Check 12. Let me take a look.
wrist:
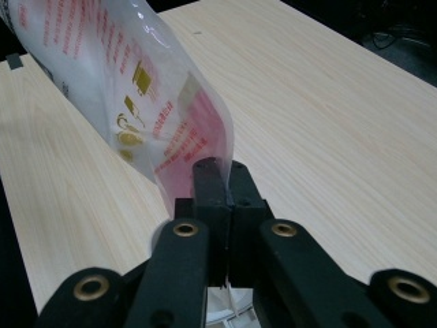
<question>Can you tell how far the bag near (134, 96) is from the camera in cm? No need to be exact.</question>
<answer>13</answer>
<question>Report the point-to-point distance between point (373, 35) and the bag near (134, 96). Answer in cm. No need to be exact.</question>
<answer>191</answer>
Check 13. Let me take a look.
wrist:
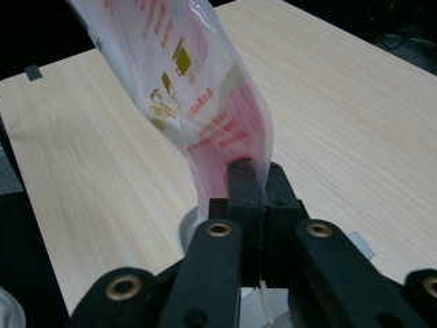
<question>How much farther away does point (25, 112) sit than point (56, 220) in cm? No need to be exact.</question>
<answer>12</answer>
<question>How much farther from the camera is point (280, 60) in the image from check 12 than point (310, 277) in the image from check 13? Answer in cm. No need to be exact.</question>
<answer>44</answer>
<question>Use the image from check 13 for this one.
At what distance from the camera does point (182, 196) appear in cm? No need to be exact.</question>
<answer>35</answer>
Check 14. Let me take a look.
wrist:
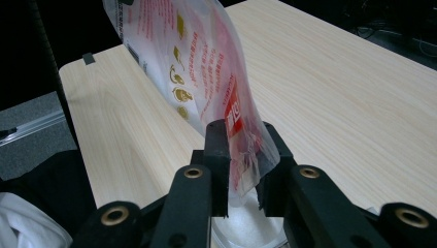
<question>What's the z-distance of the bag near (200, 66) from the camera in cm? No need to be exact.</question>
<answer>11</answer>
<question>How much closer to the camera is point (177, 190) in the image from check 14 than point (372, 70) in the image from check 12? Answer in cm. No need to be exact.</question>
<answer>44</answer>
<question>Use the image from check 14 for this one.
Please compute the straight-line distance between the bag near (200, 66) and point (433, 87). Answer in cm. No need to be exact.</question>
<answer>47</answer>
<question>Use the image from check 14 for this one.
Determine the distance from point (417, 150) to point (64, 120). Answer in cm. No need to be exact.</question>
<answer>147</answer>
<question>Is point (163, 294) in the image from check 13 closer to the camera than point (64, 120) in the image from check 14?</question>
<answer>Yes.</answer>
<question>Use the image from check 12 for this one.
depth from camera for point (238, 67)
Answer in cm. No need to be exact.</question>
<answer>49</answer>
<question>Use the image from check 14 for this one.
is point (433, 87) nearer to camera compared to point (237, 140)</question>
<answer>No.</answer>
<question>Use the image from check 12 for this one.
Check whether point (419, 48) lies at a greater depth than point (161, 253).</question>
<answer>Yes.</answer>
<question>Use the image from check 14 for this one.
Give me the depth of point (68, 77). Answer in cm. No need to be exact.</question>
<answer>47</answer>
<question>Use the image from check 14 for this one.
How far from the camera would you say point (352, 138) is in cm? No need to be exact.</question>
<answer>33</answer>
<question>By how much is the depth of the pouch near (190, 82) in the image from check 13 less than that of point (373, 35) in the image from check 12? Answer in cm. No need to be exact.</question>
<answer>156</answer>
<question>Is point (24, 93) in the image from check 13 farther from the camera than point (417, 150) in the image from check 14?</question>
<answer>Yes.</answer>
